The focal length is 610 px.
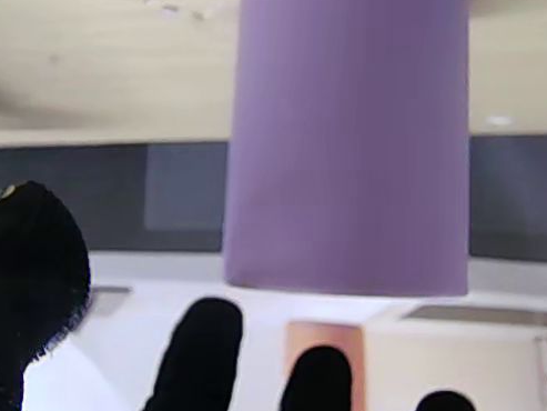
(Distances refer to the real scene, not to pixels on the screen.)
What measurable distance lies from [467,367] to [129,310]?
293 millimetres

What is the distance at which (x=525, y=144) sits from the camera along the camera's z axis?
17.51 inches

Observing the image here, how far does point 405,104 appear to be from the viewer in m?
0.15

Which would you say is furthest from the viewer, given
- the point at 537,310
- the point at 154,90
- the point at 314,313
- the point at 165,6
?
the point at 314,313

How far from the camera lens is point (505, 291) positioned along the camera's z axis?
441 millimetres

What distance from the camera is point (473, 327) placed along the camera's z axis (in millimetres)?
439

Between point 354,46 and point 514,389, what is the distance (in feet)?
1.16

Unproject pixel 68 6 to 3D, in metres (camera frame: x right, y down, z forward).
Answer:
(-0.079, -0.076, 0.239)

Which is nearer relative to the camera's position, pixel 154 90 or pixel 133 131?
pixel 154 90

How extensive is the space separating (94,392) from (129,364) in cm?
4.3

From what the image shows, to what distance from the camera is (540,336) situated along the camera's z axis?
1.399 ft

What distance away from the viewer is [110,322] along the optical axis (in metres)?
0.55

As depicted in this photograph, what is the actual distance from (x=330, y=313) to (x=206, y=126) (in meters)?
0.18

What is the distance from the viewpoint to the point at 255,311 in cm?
51.9

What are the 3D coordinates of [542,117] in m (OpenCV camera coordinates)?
(0.165, -0.053, 0.385)

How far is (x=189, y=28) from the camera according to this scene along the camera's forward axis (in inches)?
10.19

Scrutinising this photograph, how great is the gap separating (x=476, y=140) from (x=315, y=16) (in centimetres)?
33.3

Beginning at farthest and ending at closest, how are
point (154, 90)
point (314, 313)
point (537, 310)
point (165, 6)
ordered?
point (314, 313)
point (537, 310)
point (154, 90)
point (165, 6)

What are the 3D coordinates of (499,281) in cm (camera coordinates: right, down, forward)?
(16.5, 5.6, 44.3)

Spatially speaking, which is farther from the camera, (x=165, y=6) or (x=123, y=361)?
(x=123, y=361)

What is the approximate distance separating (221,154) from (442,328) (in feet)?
0.75

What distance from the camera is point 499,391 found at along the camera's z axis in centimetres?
42.4

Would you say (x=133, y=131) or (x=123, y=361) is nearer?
(x=133, y=131)
